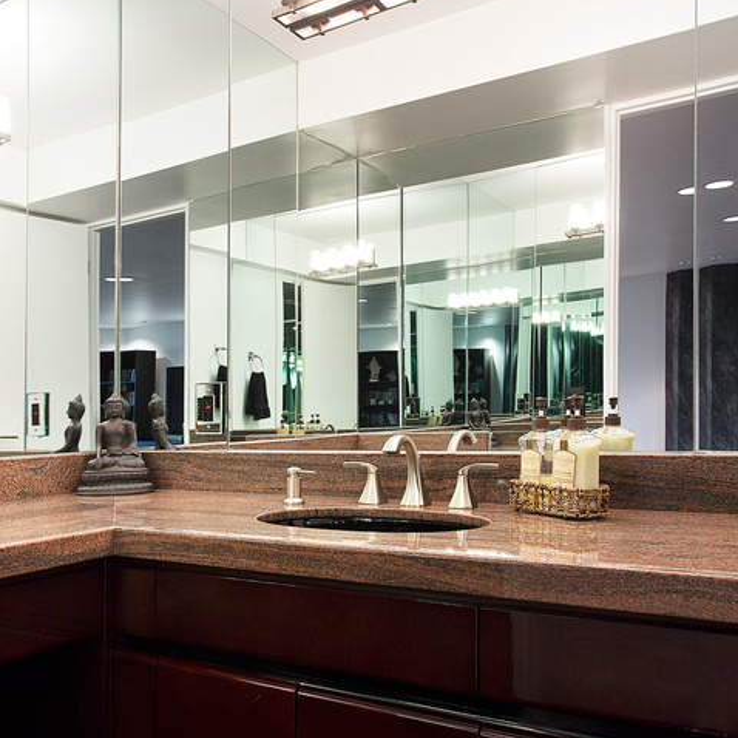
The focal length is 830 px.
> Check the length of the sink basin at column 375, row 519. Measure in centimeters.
About 44.4 centimeters.
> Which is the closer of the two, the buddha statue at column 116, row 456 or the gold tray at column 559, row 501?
The gold tray.
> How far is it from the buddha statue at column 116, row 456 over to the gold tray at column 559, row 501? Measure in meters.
About 1.042 meters.
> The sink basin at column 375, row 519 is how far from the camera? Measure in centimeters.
About 159.7 centimeters.
